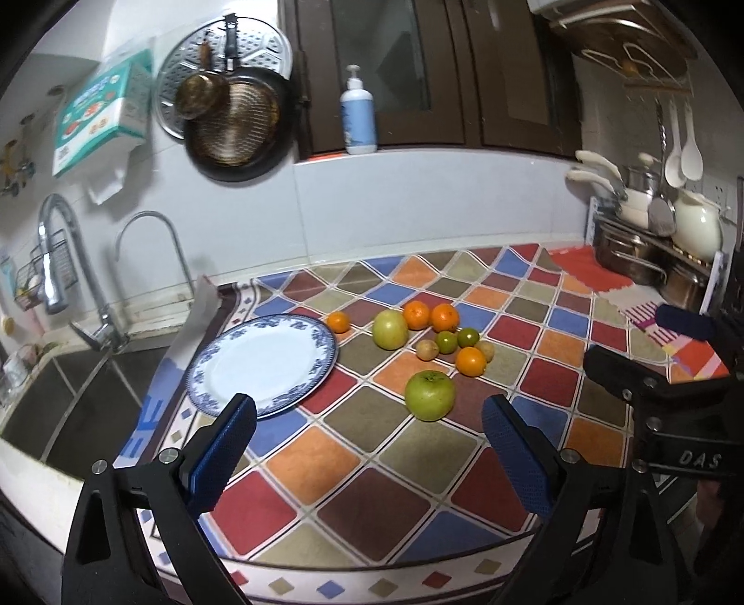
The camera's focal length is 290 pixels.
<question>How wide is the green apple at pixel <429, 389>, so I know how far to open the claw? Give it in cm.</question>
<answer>5.0 centimeters</answer>
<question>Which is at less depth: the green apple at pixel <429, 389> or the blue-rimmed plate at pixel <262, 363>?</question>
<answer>the green apple</answer>
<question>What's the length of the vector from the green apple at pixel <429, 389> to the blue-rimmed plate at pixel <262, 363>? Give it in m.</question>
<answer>0.234 meters</answer>
